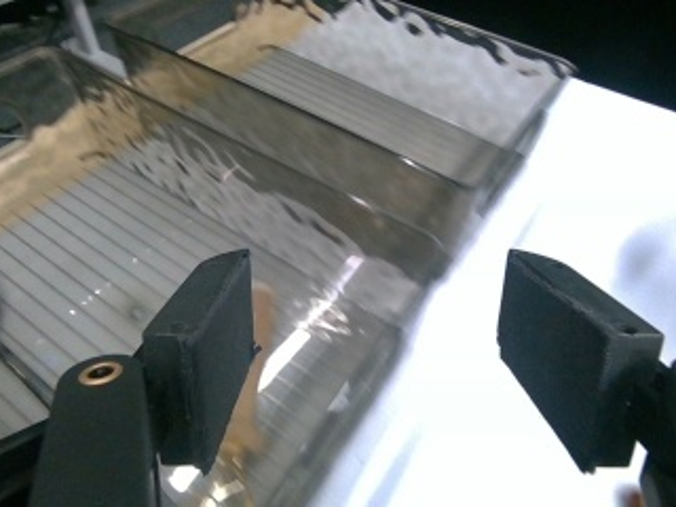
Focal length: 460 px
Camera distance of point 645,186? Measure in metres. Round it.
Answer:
0.33 metres
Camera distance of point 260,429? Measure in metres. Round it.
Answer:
0.21 metres
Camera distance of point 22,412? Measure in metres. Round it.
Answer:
0.21 metres
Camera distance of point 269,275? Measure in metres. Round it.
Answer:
0.26 metres
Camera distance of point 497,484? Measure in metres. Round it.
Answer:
0.20 metres
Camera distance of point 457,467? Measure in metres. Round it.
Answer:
0.21 metres
